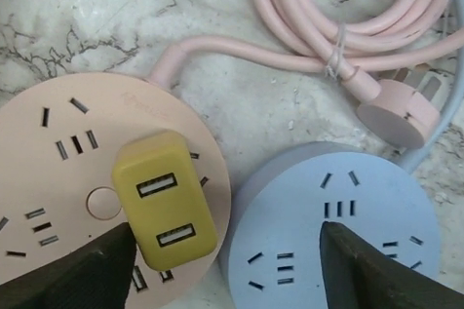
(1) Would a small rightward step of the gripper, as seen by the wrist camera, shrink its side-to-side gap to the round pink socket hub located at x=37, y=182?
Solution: No.
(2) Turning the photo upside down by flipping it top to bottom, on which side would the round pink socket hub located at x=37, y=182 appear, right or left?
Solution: Left.
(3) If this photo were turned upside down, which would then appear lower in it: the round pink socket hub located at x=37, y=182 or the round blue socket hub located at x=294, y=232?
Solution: The round pink socket hub.
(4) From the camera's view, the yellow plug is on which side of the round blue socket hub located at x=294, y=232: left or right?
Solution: Left.
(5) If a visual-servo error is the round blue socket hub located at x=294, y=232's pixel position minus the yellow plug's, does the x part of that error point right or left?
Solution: Right.
